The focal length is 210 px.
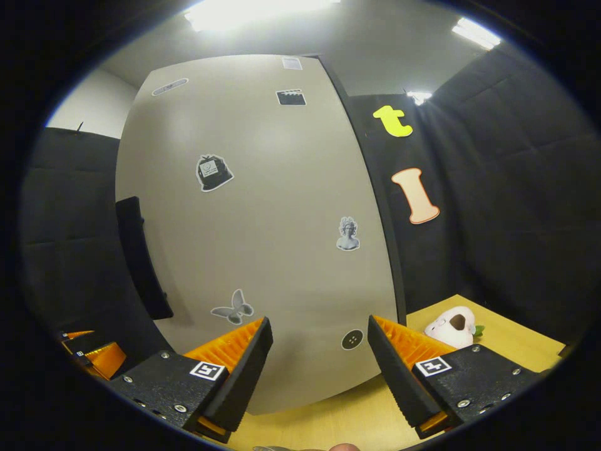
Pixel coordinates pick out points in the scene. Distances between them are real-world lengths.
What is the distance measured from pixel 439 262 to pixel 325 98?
914 mm

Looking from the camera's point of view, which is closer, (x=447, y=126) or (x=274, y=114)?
(x=274, y=114)

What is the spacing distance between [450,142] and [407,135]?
25.0cm

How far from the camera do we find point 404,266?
793mm

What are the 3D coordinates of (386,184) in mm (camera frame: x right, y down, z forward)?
(398, -220, 857)

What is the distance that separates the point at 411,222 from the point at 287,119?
789 mm

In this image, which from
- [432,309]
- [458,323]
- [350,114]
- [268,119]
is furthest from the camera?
[432,309]

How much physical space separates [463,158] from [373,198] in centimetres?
86.3

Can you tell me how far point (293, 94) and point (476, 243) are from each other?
102.4 cm

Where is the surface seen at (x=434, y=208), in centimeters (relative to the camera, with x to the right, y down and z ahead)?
(64.1, -9.9, 81.1)

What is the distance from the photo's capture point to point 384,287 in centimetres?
28.7

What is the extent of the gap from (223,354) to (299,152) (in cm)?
25.9

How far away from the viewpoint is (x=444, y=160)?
808 millimetres

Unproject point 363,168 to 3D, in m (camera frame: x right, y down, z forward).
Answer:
(0.096, -0.100, 0.288)

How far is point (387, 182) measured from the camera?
2.815 ft

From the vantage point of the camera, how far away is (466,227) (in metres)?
0.74

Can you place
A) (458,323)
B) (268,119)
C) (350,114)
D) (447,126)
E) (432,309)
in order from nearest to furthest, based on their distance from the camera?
(268,119), (350,114), (458,323), (432,309), (447,126)

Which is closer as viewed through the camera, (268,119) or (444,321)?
(268,119)

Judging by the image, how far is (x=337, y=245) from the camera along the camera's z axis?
0.26 m

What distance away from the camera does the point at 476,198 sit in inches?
26.33

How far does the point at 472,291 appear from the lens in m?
0.71

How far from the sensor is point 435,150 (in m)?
0.84

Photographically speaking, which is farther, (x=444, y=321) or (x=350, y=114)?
(x=444, y=321)
